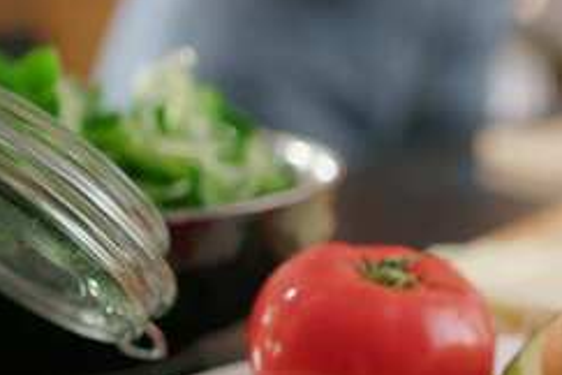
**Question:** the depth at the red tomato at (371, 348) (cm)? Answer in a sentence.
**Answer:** In this image, the depth of the red tomato at (371, 348) is roughly 80.7 centimetres.

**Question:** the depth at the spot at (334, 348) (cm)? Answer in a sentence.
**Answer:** In this image, the depth of the spot at (334, 348) is roughly 80.6 centimetres.

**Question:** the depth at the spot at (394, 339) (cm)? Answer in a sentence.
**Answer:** In this image, the depth of the spot at (394, 339) is roughly 80.7 centimetres.

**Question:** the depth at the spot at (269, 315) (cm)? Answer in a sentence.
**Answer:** In this image, the depth of the spot at (269, 315) is roughly 81.9 centimetres.

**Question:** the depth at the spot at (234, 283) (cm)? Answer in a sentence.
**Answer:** In this image, the depth of the spot at (234, 283) is roughly 91.4 centimetres.

